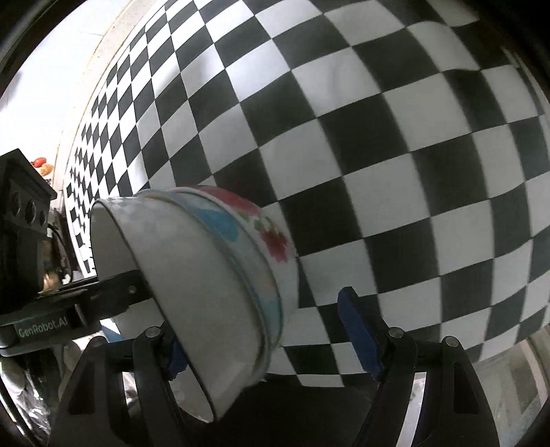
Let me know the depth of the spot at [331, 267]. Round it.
Roughly 5 in
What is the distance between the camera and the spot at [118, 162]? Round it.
Roughly 8 in
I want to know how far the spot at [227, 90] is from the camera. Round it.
Roughly 5 in
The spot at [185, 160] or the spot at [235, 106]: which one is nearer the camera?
The spot at [235, 106]
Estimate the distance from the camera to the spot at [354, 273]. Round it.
Roughly 5 in
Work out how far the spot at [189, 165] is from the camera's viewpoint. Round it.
Roughly 6 in
